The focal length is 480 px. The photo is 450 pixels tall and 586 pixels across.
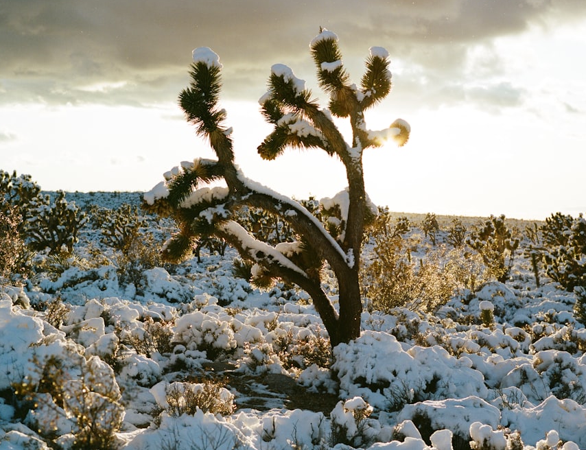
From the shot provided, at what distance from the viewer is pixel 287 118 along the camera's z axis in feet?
27.5

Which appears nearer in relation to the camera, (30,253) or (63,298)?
(63,298)

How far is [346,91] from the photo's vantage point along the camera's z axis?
8525 millimetres

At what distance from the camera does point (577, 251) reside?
17.6 metres

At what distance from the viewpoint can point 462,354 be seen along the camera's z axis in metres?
8.54

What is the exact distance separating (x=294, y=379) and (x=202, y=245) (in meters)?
22.9

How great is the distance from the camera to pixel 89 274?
49.8 ft

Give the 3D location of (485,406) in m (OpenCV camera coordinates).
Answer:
(2.23, 2.10, 5.49)

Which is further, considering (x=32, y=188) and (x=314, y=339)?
(x=32, y=188)

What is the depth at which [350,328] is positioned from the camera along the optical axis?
8.57 metres

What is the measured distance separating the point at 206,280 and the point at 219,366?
10591 millimetres

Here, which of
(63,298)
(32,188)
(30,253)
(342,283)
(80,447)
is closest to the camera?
(80,447)

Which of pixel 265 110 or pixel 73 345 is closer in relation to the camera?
pixel 73 345

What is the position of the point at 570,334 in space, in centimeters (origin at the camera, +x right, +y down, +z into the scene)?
(583, 230, 993)

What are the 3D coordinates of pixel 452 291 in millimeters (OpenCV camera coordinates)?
(5446, 2260, 16260)

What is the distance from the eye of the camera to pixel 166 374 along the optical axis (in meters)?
7.81

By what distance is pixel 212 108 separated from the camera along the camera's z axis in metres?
8.10

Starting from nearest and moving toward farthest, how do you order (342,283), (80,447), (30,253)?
1. (80,447)
2. (342,283)
3. (30,253)

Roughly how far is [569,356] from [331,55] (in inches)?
251

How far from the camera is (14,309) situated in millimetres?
6929

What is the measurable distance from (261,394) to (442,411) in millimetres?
2945

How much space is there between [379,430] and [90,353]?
13.3 feet

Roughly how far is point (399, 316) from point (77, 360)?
26.8ft
